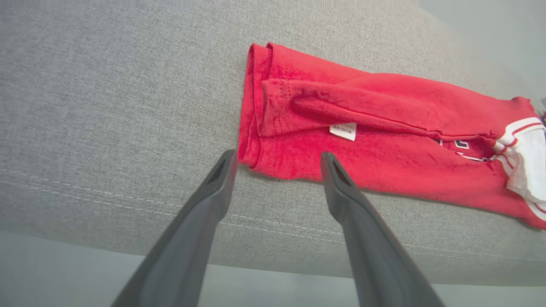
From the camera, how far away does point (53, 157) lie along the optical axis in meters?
0.129

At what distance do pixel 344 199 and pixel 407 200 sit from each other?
0.166m

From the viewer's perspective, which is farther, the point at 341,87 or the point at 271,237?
the point at 271,237

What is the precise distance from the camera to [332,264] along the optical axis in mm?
193

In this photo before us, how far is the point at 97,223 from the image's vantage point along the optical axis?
0.147 meters

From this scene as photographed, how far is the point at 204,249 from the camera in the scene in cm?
6.8

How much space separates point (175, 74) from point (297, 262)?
0.193 m

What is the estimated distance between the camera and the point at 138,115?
14.6 cm

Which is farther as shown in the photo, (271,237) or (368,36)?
(368,36)

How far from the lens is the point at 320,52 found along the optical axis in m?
0.216

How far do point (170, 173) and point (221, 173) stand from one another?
7.8 centimetres

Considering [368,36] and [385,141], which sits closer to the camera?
[385,141]

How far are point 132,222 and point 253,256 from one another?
101mm

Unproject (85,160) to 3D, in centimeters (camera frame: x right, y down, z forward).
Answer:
(-12.6, 0.9, 13.4)

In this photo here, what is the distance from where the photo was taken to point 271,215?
0.168 metres

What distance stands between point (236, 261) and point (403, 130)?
19.3cm

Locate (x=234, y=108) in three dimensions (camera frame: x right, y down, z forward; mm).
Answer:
(-31, -31, 168)

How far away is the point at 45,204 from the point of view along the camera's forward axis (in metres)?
0.136

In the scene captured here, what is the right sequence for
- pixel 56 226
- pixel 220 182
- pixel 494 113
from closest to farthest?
pixel 220 182 → pixel 56 226 → pixel 494 113

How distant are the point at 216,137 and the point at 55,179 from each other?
110 mm

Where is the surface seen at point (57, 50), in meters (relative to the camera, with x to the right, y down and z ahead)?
(-0.155, -0.069, 0.140)

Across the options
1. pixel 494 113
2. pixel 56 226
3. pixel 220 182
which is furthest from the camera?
pixel 494 113

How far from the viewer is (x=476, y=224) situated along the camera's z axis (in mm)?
227
